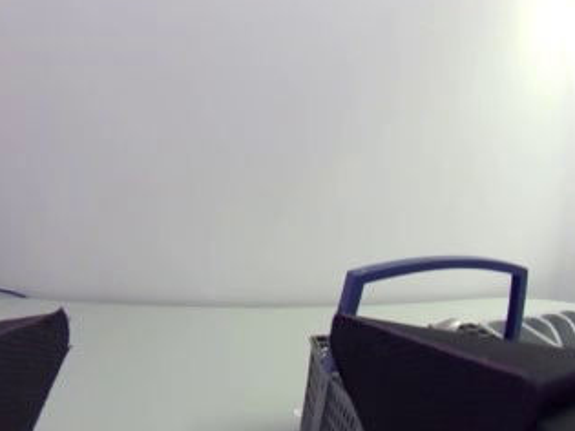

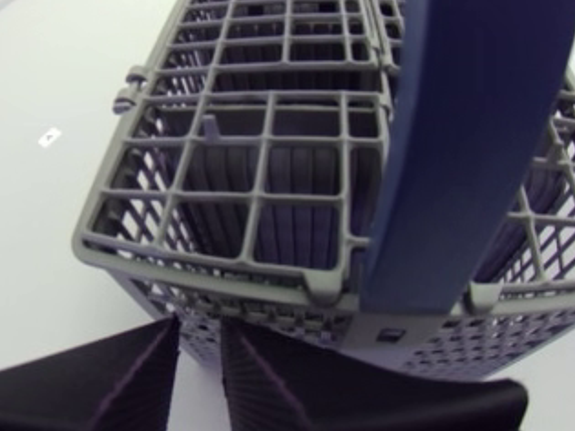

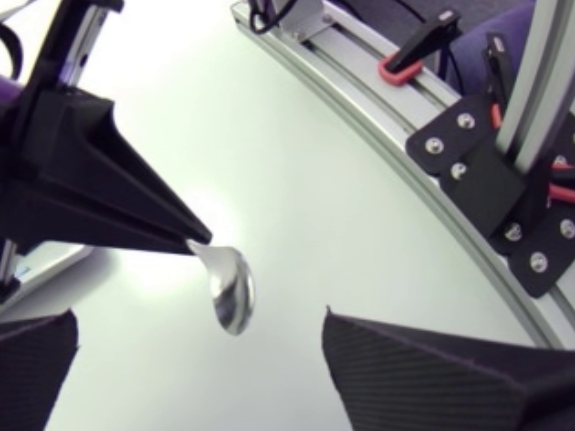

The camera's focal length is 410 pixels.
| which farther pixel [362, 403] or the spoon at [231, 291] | the spoon at [231, 291] |
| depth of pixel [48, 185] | 5.9 inches |
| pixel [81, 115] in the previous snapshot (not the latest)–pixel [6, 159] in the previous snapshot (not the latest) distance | 2.8 inches |
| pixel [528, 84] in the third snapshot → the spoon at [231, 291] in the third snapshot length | 7.2 inches |
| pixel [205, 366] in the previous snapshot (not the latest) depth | 7.2 inches |
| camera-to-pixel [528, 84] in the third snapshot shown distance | 7.3 inches |
